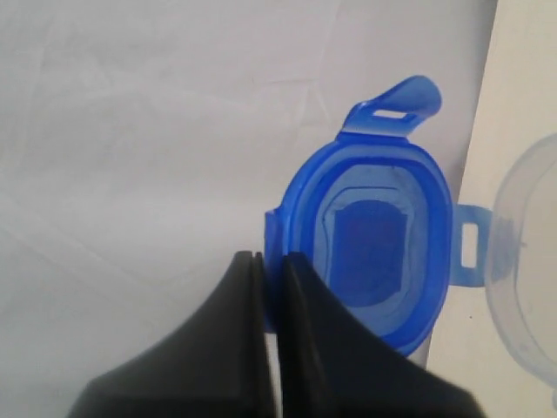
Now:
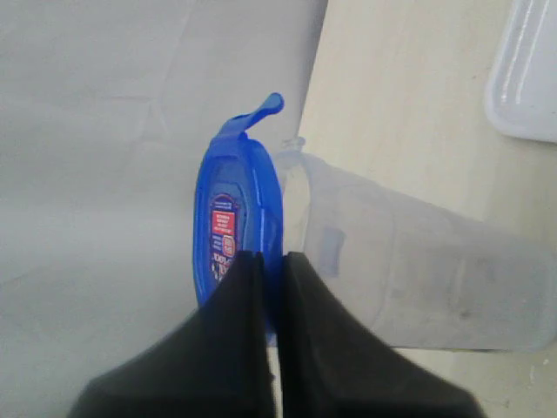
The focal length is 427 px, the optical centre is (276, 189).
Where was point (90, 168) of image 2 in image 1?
[252, 157]
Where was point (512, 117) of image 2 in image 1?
out of view
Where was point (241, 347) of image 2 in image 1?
on the gripper
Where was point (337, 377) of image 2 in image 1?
on the gripper
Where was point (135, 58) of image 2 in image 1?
[293, 39]
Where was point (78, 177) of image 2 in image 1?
[241, 167]
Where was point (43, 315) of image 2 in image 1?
hidden
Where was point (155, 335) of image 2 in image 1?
hidden
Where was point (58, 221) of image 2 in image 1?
[224, 212]
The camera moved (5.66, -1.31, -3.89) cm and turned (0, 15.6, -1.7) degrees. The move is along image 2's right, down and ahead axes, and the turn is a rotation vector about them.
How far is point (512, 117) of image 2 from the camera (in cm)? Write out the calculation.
Match in image 1: out of view, so can't triangulate
Depth by eye ≈ 27.0 cm
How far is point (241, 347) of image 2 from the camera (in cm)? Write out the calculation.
Match in image 1: it moves with the camera, so can't triangulate
Depth by eye ≈ 6.9 cm
